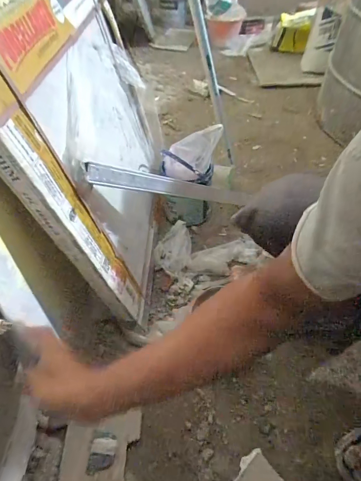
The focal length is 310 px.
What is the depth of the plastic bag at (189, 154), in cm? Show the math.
Endpoints: (206, 127), (206, 185)
Physical size: about 15.3 cm
Size in pixels = 185 - 127 = 58 px
Distance = focal length * physical size / size in pixels = 310 * 15.3 / 58 = 81.8 cm
